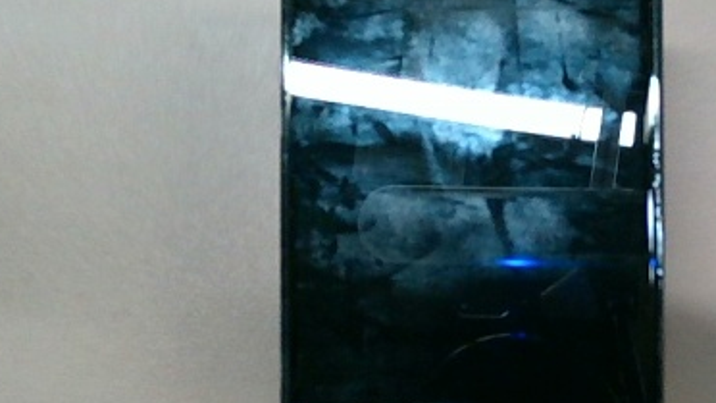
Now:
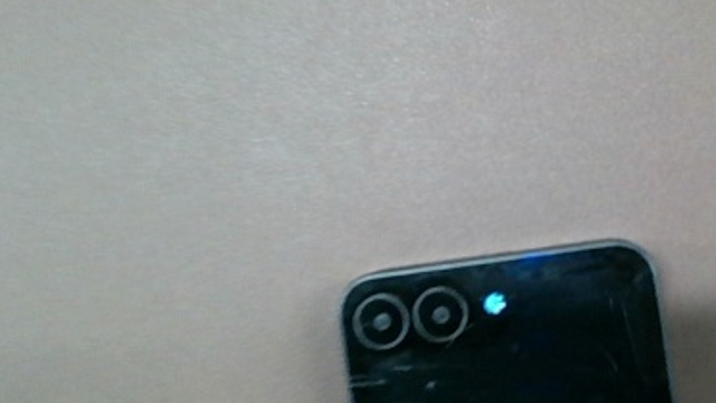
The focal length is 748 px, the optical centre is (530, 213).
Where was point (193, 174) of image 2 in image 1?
hidden
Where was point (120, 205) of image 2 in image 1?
[219, 83]
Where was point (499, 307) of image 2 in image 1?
moved
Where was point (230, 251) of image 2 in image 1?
hidden
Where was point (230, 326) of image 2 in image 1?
hidden
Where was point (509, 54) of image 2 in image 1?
hidden
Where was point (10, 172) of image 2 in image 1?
[123, 32]
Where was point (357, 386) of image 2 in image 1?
moved
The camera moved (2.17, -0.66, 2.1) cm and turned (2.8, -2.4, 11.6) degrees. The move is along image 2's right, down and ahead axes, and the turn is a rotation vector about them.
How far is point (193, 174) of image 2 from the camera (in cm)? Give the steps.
Match in image 1: hidden, so can't triangulate
Depth ≈ 18.2 cm
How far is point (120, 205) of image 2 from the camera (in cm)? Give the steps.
Match in image 1: (219, 83)
Lens distortion: small
Without the rotation = (219, 83) rotated by (-2.8, 2.4, -11.6) degrees = (241, 182)
Shift in x = 241 − 120 = 121 px
Pixels from centre = 241 − 530 = -289 px
Depth = (focal length × move right − pixels from centre × move ahead) / shift = (748 × 2.17 − (-289) × 2.1) / 121 = (1623.16 − (-606.9)) / 121 = 2230.06 / 121 = 18.4 cm
